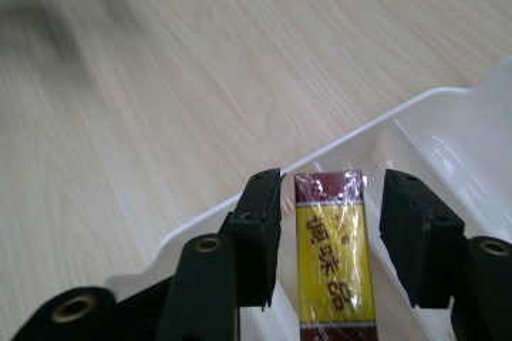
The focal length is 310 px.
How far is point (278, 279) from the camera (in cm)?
21.0
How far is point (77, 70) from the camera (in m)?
0.296
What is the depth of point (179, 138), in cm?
26.0
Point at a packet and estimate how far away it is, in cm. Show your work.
Location: (334, 249)
Edge pixels: (297, 259), (367, 255)
Size in pixels = √((367 - 297)² + (259 - 255)²) = 70 px
Physical size ≈ 1.8 cm
Depth = focal length · physical size / size in pixels = 310 · 1.8 / 70 = 8.0 cm
